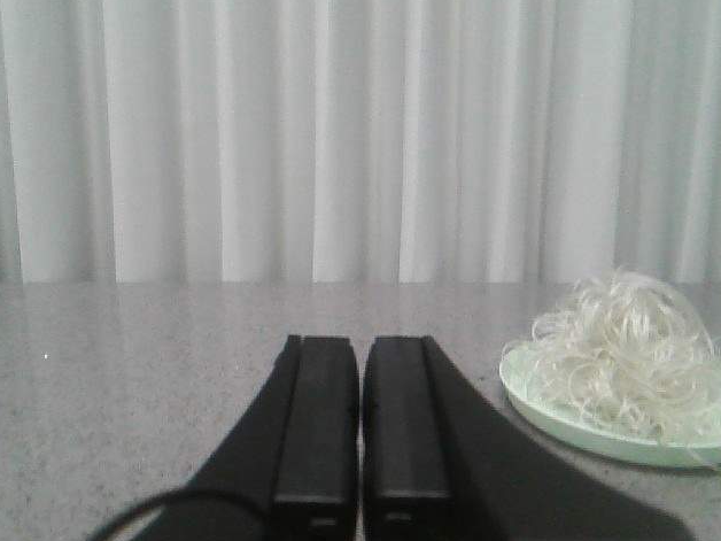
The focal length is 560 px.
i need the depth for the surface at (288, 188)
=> Roughly 32.1in.
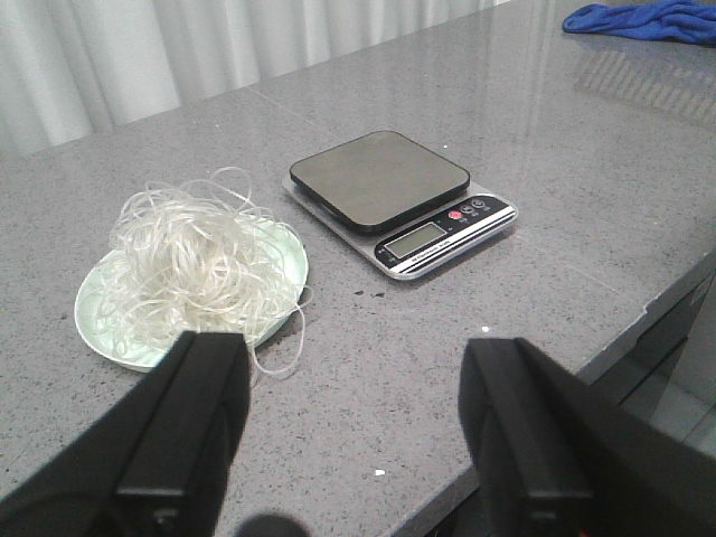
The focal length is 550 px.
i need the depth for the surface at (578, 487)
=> Roughly 3.0in.
